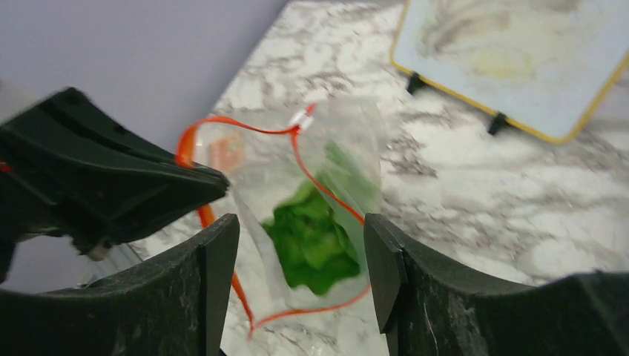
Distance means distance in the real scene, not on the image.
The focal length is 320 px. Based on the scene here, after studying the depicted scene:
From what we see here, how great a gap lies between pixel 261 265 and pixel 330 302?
0.135 meters

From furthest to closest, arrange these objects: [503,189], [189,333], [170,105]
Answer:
[170,105], [503,189], [189,333]

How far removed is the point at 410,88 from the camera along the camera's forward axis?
19.96 inches

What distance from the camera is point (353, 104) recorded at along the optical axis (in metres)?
0.577

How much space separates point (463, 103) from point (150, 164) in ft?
1.451

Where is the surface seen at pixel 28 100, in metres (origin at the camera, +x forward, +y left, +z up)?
(0.545, 0.495, 0.137)

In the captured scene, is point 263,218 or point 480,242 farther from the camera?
point 263,218

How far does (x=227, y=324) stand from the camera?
19.49 inches

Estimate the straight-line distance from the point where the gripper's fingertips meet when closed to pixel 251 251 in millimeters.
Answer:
411

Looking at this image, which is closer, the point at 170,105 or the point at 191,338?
the point at 191,338

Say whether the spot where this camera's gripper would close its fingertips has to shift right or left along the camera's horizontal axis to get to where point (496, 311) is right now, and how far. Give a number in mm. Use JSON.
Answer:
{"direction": "right", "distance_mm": 33}

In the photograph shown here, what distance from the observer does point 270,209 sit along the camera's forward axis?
0.555 meters

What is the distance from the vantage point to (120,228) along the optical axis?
0.214m

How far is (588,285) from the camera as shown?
1.33 inches

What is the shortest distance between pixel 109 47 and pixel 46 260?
0.450 meters

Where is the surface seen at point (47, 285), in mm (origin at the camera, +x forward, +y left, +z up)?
(668, 567, -221)

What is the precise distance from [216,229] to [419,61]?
0.475m

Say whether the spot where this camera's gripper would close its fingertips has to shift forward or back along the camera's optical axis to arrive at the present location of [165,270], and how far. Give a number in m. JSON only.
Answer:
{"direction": "back", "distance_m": 0.067}

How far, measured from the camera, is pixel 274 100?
0.678 m

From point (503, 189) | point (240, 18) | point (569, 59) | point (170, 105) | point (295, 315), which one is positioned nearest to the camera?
point (569, 59)

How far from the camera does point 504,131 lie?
1.428 feet

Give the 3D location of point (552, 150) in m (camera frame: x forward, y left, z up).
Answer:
(0.399, -0.295, 0.038)

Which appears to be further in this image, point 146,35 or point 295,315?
point 146,35

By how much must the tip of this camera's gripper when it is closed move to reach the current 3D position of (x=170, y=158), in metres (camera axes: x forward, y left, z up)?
(0.060, 0.089, 0.033)

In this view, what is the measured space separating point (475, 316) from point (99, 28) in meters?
0.749

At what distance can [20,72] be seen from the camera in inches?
20.77

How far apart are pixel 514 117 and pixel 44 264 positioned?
0.885 meters
